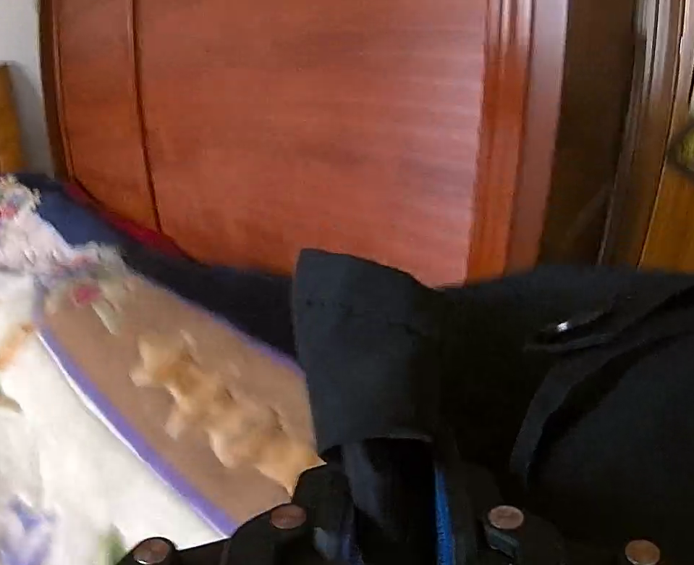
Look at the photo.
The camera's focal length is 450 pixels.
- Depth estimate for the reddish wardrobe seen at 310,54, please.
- About 51.1 cm
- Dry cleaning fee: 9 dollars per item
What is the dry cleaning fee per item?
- The dry cleaning fee is 9 dollars per item.
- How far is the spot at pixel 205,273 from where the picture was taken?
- About 64.6 cm
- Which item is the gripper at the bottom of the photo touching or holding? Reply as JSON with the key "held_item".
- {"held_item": "black fabric"}
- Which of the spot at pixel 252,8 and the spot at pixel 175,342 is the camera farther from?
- The spot at pixel 252,8
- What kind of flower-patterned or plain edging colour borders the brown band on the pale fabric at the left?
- The brown band is edged with a purple stripe.
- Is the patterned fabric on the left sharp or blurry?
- Rather blurry
